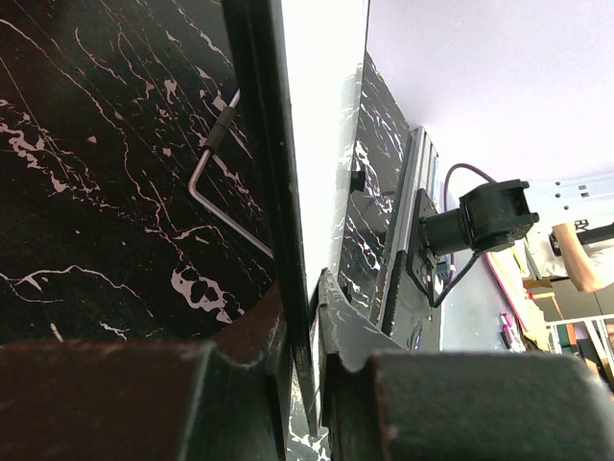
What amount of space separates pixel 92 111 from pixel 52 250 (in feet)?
0.294

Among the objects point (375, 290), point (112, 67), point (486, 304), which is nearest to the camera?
point (112, 67)

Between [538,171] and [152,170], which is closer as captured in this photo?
[152,170]

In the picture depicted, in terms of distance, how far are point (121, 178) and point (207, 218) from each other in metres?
0.063

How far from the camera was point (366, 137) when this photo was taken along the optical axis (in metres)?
0.539

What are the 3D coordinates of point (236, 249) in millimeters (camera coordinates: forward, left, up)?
(279, 54, -11)

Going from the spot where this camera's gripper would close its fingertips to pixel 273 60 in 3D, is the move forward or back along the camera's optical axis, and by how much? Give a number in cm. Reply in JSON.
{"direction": "back", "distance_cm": 10.0}

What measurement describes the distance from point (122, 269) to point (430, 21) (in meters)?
0.671

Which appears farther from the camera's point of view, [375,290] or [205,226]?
[375,290]

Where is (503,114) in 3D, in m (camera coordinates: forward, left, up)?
(0.721, -0.379, 0.232)

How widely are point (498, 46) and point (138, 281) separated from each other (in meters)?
0.705

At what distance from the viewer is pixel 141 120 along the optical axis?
9.70 inches

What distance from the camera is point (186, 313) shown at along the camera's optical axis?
0.231 m

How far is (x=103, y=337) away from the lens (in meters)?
0.190

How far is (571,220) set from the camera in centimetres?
46.8

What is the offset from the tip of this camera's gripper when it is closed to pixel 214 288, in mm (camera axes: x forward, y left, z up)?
(103, 62, -18)

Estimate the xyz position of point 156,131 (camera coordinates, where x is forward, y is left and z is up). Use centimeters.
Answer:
(25.4, 10.4, 7.0)

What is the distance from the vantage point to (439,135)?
30.96 inches

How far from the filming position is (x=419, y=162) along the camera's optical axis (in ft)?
2.180

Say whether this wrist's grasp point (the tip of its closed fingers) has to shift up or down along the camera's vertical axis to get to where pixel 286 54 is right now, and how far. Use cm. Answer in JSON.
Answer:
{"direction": "up", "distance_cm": 4.4}

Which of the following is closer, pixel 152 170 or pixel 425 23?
pixel 152 170

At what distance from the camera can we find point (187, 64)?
295mm

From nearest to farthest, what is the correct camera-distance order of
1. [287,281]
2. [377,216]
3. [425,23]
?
1. [287,281]
2. [377,216]
3. [425,23]

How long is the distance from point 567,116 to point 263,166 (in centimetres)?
82.8

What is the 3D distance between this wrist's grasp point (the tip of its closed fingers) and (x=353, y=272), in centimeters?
26.0

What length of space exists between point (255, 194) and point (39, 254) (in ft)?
0.544

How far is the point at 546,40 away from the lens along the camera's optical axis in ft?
2.033
